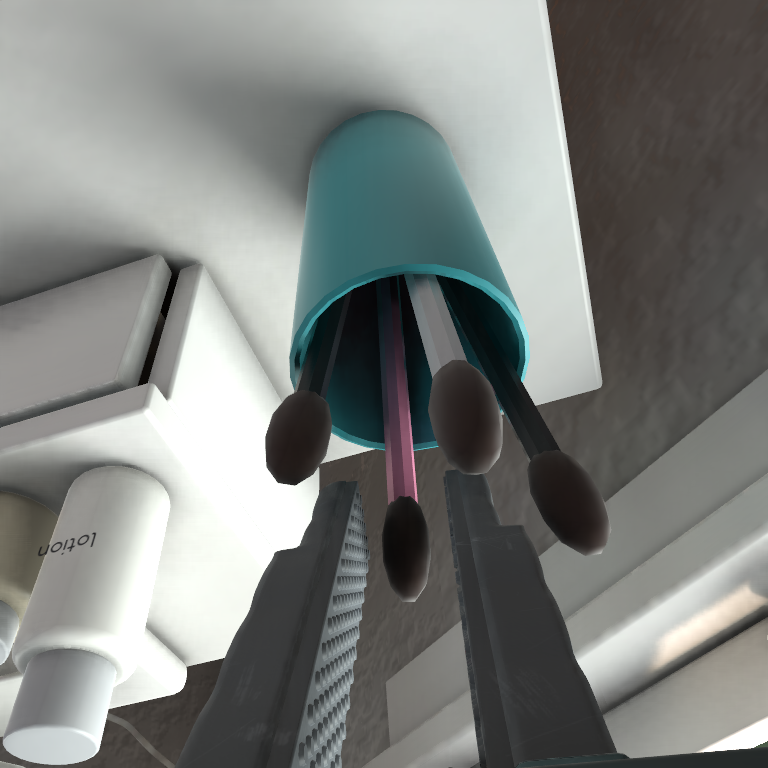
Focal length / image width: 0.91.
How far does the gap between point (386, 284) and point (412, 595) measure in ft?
0.402

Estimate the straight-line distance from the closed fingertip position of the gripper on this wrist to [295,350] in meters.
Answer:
0.057

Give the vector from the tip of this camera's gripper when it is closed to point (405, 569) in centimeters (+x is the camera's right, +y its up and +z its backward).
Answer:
(-0.1, -1.3, 1.4)

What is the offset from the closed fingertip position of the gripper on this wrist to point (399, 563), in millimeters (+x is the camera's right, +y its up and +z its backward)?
(-2, -11, 13)

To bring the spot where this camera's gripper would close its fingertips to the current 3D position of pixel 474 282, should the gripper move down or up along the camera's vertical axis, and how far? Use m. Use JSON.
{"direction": "up", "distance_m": 0.065}

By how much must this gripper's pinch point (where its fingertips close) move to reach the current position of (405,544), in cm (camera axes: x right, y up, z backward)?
(-0.1, -0.6, 1.1)

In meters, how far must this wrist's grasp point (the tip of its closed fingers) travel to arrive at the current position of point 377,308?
0.089

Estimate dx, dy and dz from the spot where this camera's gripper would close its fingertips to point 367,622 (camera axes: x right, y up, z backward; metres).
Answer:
(-0.023, -0.201, -0.499)

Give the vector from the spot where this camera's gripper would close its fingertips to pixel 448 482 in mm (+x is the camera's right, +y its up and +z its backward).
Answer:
(11, 11, 14)

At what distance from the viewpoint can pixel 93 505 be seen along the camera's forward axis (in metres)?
0.234

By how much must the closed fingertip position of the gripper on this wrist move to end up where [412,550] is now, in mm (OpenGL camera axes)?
(1, -8, 12)

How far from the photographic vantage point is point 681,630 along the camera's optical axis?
0.393 meters

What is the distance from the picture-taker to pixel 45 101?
0.273 m

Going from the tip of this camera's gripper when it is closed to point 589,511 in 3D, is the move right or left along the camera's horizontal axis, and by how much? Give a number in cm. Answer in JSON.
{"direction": "right", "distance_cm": 4.2}

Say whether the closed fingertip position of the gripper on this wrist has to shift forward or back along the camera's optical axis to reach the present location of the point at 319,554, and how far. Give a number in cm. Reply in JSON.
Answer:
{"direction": "back", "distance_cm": 5.1}

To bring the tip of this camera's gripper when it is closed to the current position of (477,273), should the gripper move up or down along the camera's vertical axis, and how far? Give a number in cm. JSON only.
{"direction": "up", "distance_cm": 6.8}

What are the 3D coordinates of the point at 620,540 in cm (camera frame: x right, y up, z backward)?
(14.8, -9.8, -44.2)

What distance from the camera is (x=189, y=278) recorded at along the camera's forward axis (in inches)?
12.39
